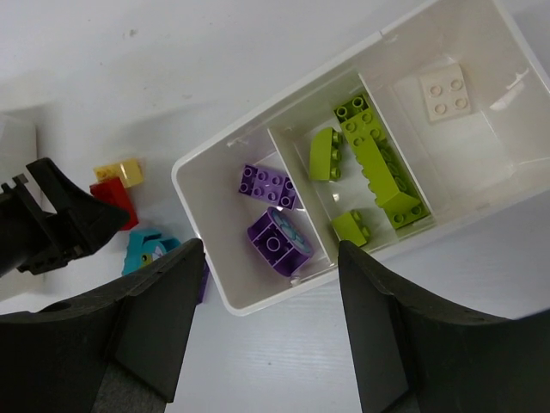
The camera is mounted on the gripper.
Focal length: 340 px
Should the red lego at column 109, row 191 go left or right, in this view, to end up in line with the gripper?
Right.

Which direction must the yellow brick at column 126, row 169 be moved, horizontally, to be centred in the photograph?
Right.

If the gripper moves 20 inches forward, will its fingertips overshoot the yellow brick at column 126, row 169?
Yes.

